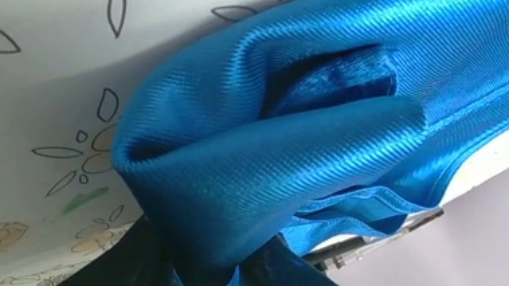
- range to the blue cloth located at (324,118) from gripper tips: 0.069 meters
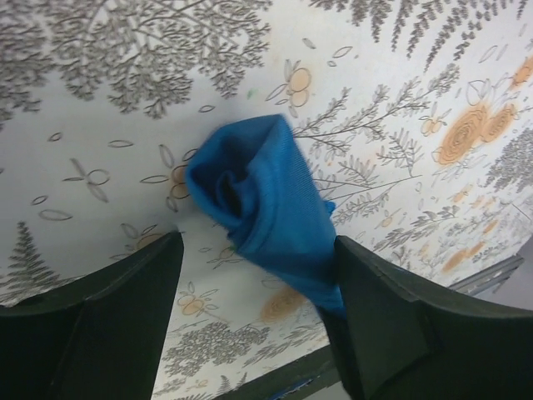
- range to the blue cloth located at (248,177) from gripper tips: 0.040 meters
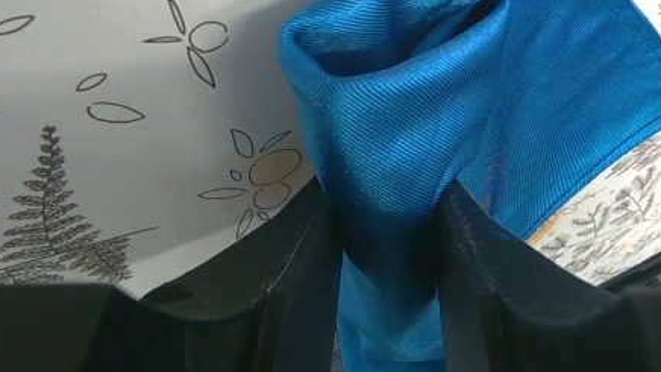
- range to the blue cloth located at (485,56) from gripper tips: 0.045 meters
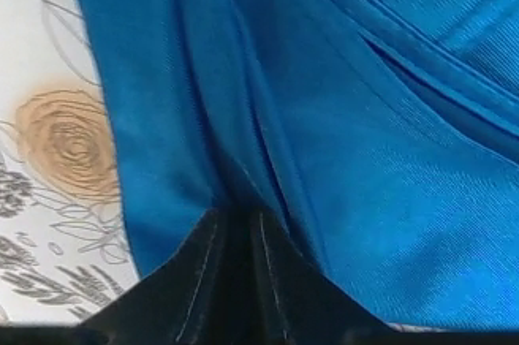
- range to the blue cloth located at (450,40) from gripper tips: 0.063 meters
